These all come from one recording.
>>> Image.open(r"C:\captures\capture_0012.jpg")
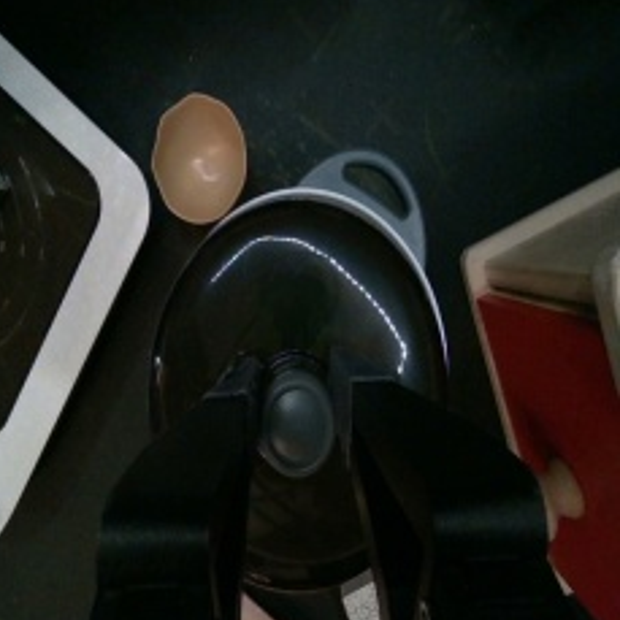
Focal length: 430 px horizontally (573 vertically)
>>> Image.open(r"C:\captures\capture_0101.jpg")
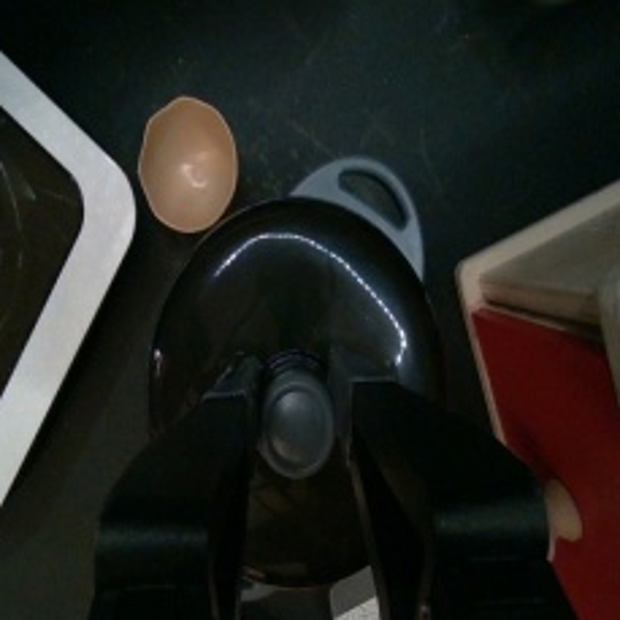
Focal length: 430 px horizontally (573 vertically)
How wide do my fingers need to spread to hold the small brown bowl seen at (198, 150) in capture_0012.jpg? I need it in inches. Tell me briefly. About 1.7 inches.
